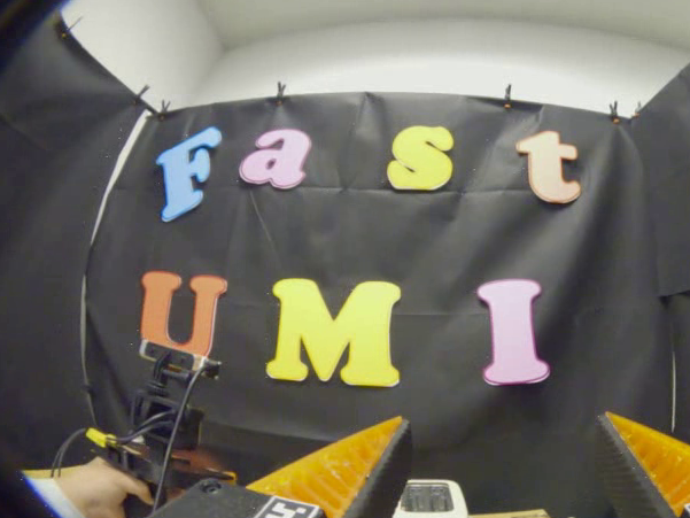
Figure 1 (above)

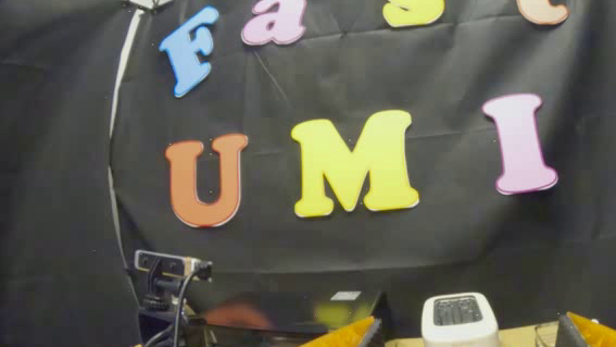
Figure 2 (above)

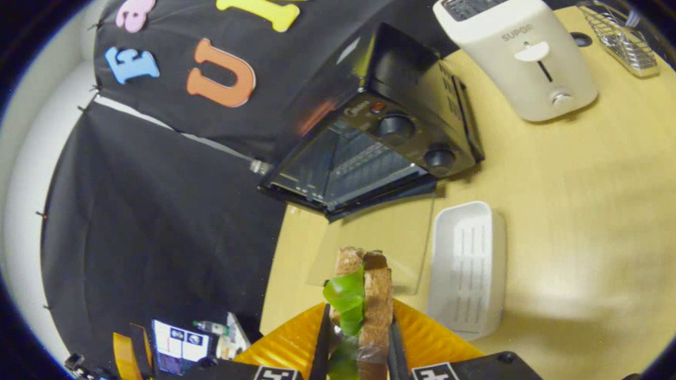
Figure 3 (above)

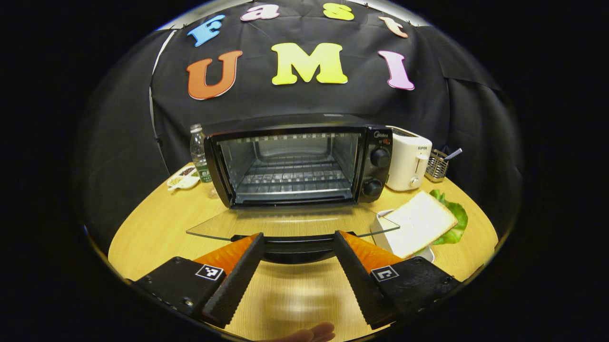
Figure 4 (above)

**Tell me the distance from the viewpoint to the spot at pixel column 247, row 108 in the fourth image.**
58.6 cm

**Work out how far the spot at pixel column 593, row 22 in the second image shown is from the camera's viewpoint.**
67.7 cm

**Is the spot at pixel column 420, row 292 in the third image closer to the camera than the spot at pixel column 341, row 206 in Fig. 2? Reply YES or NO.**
YES

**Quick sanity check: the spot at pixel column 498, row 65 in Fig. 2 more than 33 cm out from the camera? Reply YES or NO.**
YES

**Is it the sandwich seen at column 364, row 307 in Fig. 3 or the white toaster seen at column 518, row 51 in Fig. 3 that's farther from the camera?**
The white toaster

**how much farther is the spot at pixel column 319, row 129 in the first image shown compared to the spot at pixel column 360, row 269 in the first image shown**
15.6 cm

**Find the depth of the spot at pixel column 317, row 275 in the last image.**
18.1 cm

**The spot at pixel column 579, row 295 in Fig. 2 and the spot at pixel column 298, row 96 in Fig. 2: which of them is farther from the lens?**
The spot at pixel column 298, row 96 in Fig. 2

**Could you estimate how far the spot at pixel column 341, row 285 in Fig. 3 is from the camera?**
11.1 cm

